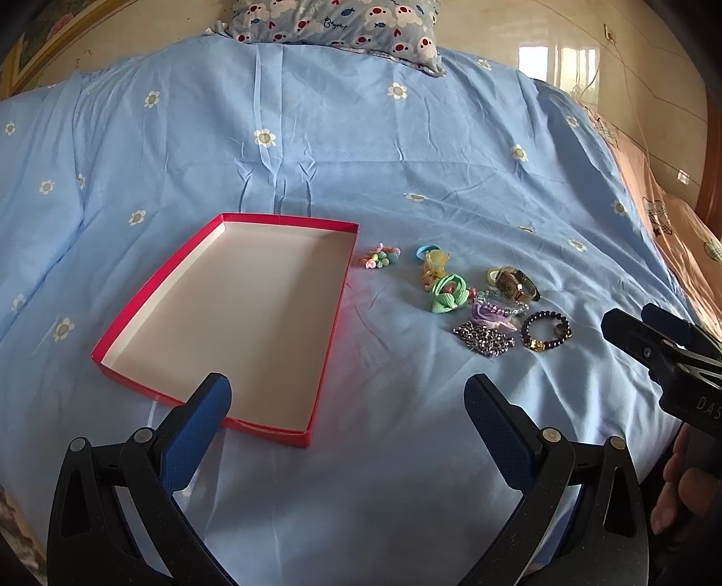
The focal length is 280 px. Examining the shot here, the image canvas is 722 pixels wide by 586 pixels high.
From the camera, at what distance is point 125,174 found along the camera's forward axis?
18.00 inches

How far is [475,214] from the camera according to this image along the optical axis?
0.427 m

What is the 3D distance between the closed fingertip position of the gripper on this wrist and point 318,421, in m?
0.077

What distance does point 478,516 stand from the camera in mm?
116

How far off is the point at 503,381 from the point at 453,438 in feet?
0.219

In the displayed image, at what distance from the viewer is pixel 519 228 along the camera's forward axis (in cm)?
38.8

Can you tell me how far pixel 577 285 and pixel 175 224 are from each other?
0.684 m

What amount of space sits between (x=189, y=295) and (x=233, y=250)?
0.096 metres

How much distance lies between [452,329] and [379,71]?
60.2cm

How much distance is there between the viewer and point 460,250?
0.356 meters

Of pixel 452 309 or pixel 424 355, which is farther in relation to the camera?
pixel 452 309

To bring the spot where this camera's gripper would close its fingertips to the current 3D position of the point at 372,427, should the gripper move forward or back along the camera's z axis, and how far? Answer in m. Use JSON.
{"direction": "forward", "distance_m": 0.046}

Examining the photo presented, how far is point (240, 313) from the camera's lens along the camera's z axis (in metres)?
0.264

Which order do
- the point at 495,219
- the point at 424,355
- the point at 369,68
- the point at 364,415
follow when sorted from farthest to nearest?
1. the point at 369,68
2. the point at 495,219
3. the point at 424,355
4. the point at 364,415

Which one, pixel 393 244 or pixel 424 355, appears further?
pixel 393 244

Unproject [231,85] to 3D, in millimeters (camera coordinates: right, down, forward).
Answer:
(-249, -450, 428)

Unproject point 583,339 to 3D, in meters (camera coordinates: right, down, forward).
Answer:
(0.253, 0.046, 0.216)

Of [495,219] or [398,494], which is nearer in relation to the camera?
[398,494]

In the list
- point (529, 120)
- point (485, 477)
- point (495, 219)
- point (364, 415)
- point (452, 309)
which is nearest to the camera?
point (485, 477)

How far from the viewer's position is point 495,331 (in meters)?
0.244

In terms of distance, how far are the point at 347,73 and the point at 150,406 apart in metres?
0.688

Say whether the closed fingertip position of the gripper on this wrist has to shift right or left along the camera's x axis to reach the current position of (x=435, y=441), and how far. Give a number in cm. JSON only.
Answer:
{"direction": "right", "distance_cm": 5.9}

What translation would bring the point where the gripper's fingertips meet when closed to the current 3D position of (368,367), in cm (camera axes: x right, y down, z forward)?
(1.7, 2.2, 8.8)

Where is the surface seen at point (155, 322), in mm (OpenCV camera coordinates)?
(-201, 28, 240)

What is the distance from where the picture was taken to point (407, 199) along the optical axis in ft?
1.558

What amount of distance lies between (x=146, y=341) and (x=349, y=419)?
208mm

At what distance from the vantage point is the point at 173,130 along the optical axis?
0.443 meters
